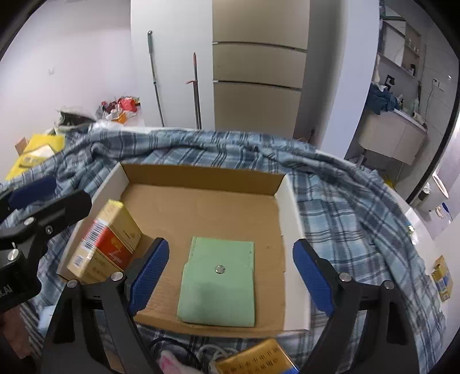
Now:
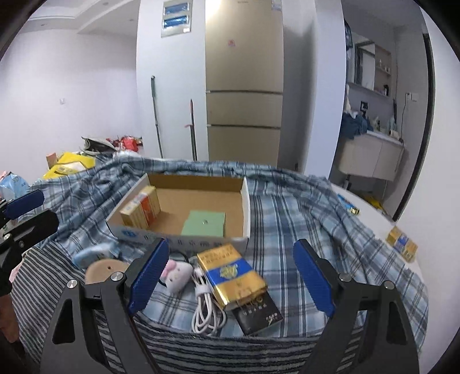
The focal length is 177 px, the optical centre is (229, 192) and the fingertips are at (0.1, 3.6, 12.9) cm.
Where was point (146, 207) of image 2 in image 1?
[110, 248]
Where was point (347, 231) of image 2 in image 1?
[412, 278]
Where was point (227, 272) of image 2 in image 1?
out of view
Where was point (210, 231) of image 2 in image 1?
[233, 301]
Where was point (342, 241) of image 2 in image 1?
[409, 297]
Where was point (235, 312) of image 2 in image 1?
out of view
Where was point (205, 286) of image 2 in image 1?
out of view
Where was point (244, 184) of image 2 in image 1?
[286, 188]
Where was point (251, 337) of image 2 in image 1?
out of view
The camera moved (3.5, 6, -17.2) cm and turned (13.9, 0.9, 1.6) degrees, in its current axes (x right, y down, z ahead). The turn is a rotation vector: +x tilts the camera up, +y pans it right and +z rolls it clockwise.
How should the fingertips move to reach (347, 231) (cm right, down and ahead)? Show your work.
Same point in image 1: (412, 278)
Lens distortion: too large to triangulate
Estimated depth: about 25.5 cm
Right of the camera: about 20.7 cm
Down from the camera: about 6.9 cm
Offset = (right, down, depth) - fingertips = (20.7, 6.9, 25.5) - (0.1, 3.6, 12.9) = (20.6, 3.3, 12.6) cm
Between the fingers? no
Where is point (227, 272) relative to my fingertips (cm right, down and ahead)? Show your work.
Same point in image 1: out of view, so can't triangulate
Estimated depth: about 19.4 cm
Right of the camera: about -0.2 cm
Down from the camera: about 9.5 cm
Offset = (right, down, depth) - fingertips = (-0.2, 9.5, 19.4) - (0.1, 3.6, 12.9) = (-0.3, 5.9, 6.5) cm
Between the fingers? no
